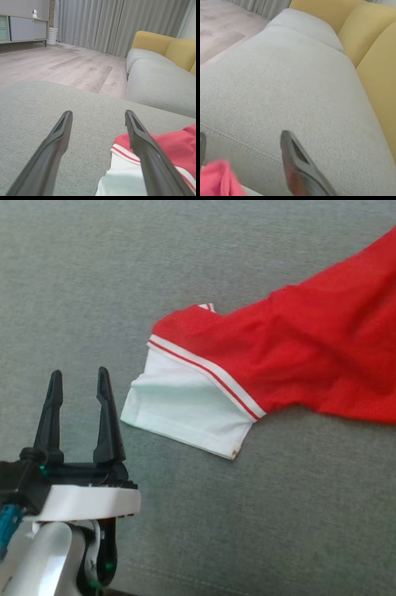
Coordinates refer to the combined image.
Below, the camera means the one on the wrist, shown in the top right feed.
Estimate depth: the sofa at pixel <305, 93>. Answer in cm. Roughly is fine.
56 cm
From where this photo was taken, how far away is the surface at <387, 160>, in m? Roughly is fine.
0.51 m
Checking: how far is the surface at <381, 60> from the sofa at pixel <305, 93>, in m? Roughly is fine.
0.65 m
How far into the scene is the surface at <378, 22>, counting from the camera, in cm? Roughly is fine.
137 cm
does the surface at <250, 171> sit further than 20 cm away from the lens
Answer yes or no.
yes
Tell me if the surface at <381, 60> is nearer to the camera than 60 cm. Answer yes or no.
no
